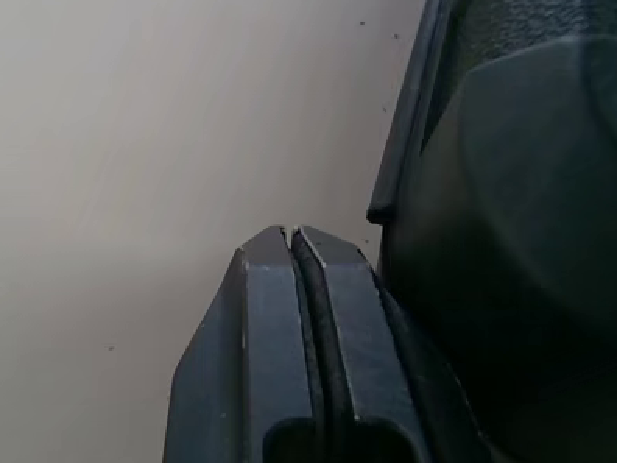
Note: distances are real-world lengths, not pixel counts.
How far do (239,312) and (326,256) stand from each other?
0.048 feet

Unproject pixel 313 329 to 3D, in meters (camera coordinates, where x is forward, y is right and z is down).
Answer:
(0.070, 0.000, 0.011)

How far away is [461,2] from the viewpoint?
0.093 meters

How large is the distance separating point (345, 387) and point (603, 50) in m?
0.042

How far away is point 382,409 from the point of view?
6.2 cm

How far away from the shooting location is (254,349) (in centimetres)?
6.4

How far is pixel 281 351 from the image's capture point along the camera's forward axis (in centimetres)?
6.4

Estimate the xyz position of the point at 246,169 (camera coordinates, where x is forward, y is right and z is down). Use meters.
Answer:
(0.122, -0.012, -0.012)

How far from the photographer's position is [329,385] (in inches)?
2.54

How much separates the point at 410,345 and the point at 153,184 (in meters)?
0.068

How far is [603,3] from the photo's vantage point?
2.61 inches

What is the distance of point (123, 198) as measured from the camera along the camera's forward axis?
0.384 ft

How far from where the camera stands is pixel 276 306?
0.069 meters

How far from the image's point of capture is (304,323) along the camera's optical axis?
70 millimetres

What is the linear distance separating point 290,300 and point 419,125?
0.041 m

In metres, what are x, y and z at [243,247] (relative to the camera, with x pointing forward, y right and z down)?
(0.080, -0.009, 0.002)
